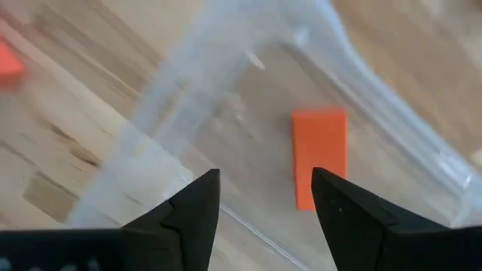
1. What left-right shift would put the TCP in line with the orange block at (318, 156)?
Close to 35 mm right.
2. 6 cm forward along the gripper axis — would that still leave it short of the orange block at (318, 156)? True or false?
false
